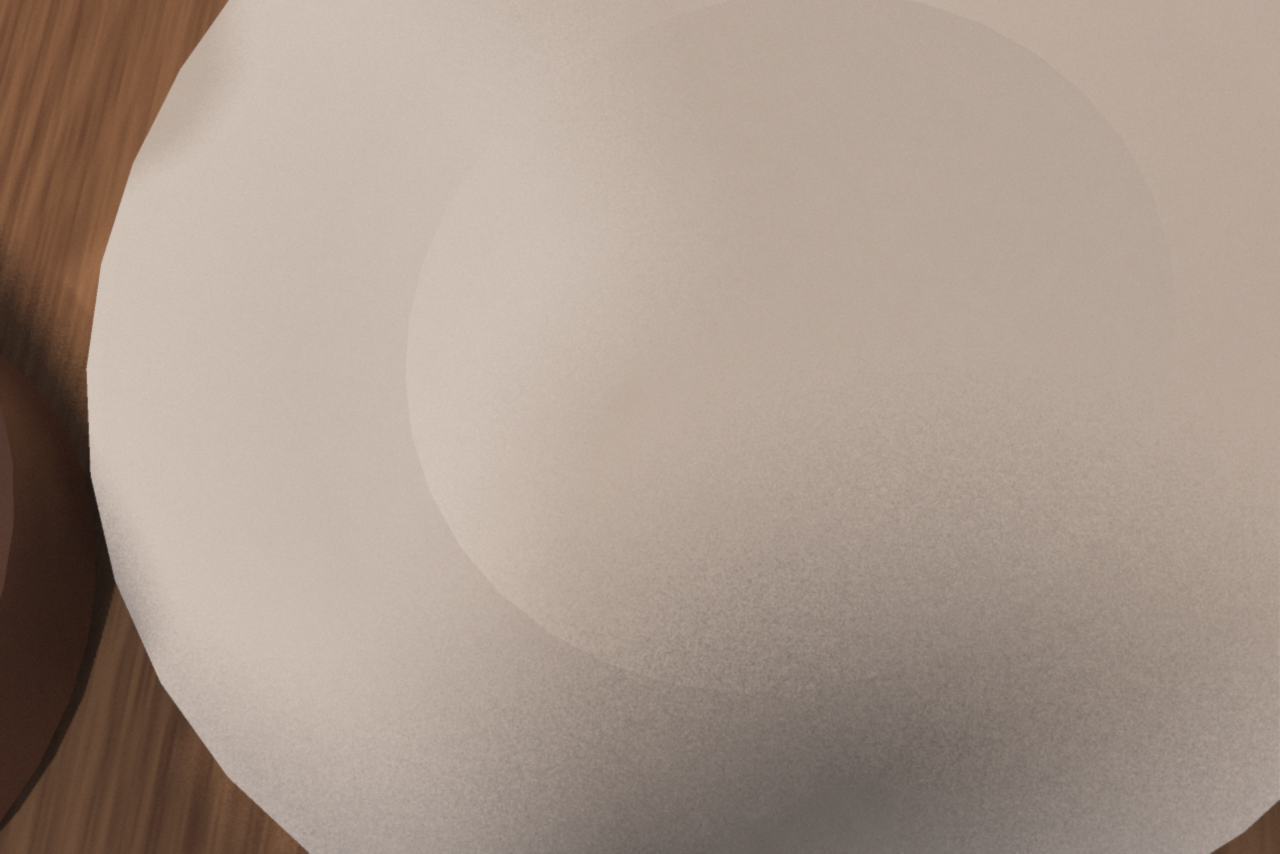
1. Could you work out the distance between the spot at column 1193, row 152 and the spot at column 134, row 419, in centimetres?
17.2 cm.
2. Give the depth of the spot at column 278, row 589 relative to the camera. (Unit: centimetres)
30.5 cm.
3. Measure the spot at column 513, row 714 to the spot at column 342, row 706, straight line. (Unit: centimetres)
2.5 cm.
